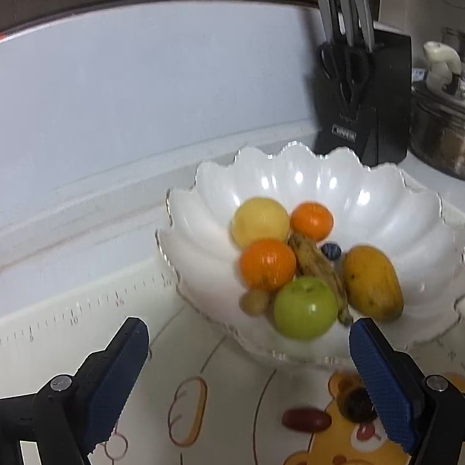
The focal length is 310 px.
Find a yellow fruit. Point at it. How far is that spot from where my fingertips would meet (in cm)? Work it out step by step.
Where the fingertips would meet: pixel (248, 319), depth ≈ 13.1 cm
Yellow fruit: pixel (260, 220), depth ≈ 27.1 cm
Ahead = object depth − fingertip depth = 27.1 − 13.1 = 14.0 cm
Right of the fingertips ≈ 1.1 cm
Down from the fingertips ≈ -5.2 cm
Total distance = √(ahead² + right² + down²) = √(14.0² + 1.1² + (-5.2)²) = 15.0 cm
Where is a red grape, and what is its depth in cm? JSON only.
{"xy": [306, 420], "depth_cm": 17.9}
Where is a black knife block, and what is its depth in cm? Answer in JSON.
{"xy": [367, 95], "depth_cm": 35.7}
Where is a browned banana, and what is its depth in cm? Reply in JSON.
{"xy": [315, 262], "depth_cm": 26.0}
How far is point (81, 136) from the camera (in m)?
0.290
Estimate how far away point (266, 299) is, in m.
0.240
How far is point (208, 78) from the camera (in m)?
0.339
